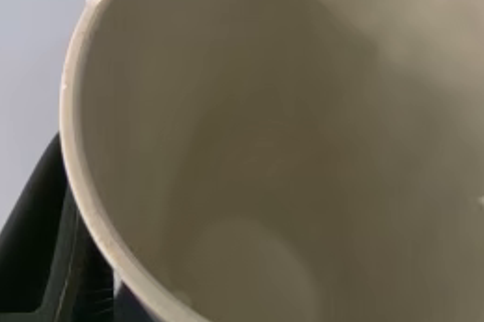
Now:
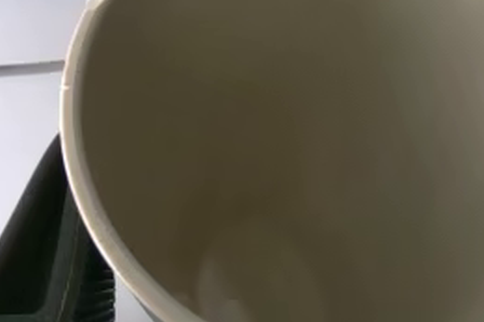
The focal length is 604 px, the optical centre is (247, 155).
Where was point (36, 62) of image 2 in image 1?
out of view
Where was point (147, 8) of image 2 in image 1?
on the gripper
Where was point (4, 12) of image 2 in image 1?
out of view
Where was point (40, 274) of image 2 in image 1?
on the gripper
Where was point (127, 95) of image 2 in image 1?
on the gripper
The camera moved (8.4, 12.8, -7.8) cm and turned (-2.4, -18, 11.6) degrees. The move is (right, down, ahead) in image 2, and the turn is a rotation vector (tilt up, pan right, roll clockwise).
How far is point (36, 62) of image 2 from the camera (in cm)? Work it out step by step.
Match in image 1: out of view, so can't triangulate
Depth ~ 41.6 cm
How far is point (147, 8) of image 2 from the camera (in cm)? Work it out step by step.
Match in image 1: it moves with the camera, so can't triangulate
Depth ~ 9.6 cm
